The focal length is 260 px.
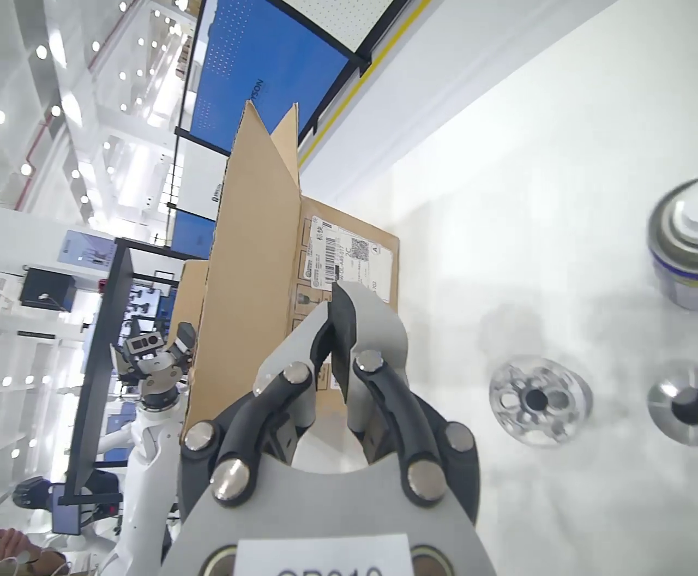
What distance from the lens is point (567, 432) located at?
0.159 meters

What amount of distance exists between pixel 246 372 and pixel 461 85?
1492 mm

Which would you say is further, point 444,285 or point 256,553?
point 444,285

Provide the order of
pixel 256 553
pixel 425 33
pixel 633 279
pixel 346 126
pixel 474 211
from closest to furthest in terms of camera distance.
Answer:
pixel 256 553 → pixel 633 279 → pixel 474 211 → pixel 425 33 → pixel 346 126

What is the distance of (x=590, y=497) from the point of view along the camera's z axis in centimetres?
17.4

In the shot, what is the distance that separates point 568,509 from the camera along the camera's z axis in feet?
0.601

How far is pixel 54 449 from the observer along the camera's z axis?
11.125 feet

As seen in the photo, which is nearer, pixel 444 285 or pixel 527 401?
pixel 527 401

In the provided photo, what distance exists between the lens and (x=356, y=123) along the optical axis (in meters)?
1.881

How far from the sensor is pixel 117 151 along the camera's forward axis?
418.1 cm

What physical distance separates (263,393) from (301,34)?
243.9 centimetres

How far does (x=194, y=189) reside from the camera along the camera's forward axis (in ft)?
10.036

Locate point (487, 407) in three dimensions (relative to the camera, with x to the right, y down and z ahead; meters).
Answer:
(0.136, 0.108, 0.247)

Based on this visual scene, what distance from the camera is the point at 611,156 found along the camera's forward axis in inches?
7.44

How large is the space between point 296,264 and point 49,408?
17.843ft

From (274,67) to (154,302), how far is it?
2.990m

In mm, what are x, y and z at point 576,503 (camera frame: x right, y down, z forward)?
(171, 153, 180)

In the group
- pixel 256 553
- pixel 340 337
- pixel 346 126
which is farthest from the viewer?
pixel 346 126

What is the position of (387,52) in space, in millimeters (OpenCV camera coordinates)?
(308, -1652, 1703)

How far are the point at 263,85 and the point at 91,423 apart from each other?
240.9cm

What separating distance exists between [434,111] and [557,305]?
4.560 ft

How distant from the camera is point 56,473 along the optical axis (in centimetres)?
333.1

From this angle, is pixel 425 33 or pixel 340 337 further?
pixel 425 33
